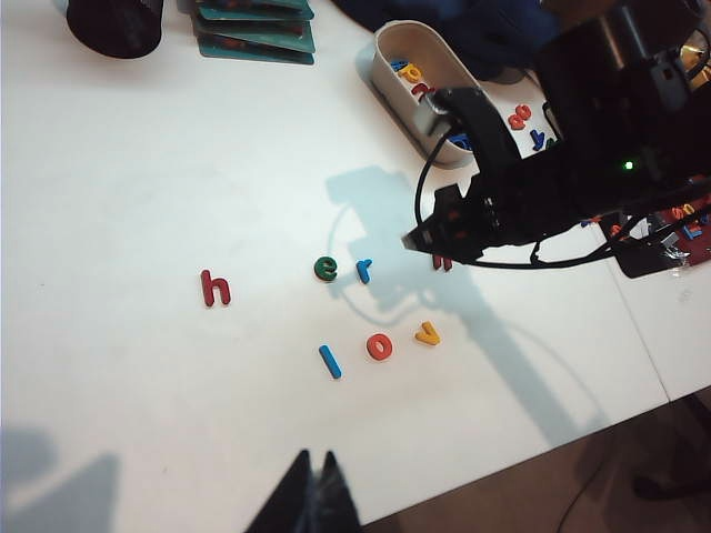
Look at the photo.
Q1. Looking at this photo, what's the depth of the point at x=86, y=478?
A. 205 mm
B. 594 mm
C. 120 mm
D. 349 mm
A1. D.

Q2. I need to know which of the point at x=399, y=245 and the point at x=684, y=501 is farther from the camera.
A. the point at x=684, y=501
B. the point at x=399, y=245
A2. A.

Q3. I want to know how far the point at x=373, y=362 is from the camera.
A. 1581 mm
B. 471 mm
C. 863 mm
D. 257 mm
A3. B.

